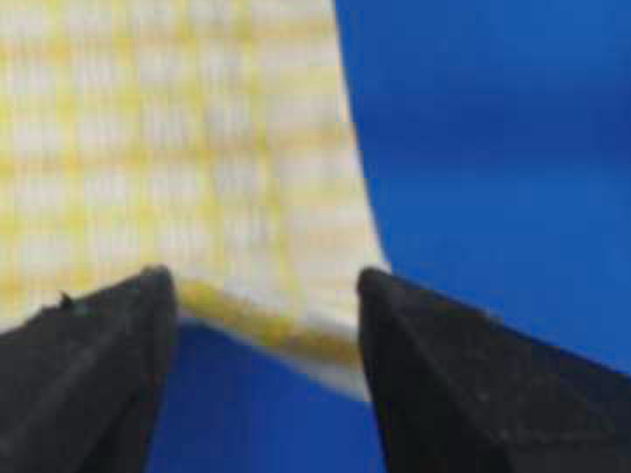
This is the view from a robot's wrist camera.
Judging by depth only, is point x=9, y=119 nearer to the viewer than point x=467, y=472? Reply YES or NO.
NO

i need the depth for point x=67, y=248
223 mm

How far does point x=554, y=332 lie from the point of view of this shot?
238 mm

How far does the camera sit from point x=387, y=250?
236 mm

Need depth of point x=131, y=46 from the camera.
237 mm

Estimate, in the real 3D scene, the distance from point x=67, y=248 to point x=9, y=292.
14 mm

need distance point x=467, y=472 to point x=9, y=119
155 mm

